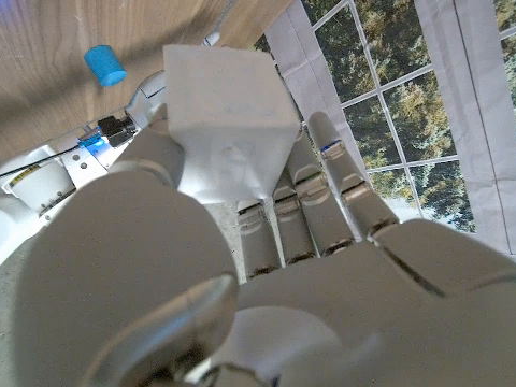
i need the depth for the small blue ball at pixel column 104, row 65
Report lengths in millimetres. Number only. 336
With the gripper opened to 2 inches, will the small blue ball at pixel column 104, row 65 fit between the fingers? yep
